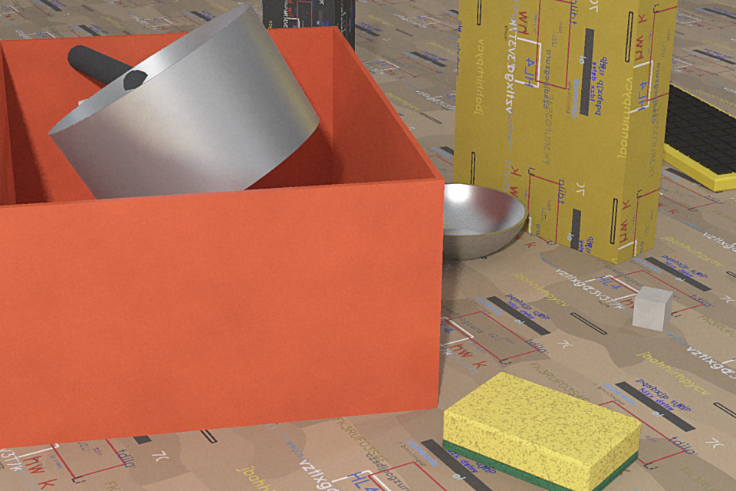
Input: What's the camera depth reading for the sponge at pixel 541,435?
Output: The sponge at pixel 541,435 sits about 90.6 centimetres away.
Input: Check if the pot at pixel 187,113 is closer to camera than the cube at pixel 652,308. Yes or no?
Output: yes
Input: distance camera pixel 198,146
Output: That's 94.0 centimetres.
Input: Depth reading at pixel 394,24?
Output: Approximately 196.8 centimetres.
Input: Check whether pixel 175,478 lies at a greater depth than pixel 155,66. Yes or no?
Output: no
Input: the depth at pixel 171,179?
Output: The camera is 94.6 centimetres from pixel 171,179.
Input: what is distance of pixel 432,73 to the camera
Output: I'd estimate 175.0 centimetres.
